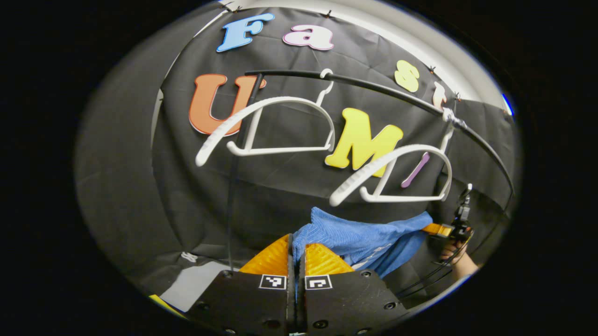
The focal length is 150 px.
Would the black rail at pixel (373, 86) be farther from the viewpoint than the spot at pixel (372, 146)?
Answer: No.
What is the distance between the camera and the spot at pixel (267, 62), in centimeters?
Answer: About 42.1 cm from the camera.
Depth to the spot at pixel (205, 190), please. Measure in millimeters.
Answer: 614 mm from the camera.
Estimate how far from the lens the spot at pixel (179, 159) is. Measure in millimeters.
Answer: It's about 527 mm away.
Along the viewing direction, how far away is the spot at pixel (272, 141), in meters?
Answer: It's roughly 0.555 m from the lens.
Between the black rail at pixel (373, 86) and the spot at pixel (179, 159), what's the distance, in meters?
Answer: They're about 0.763 m apart.
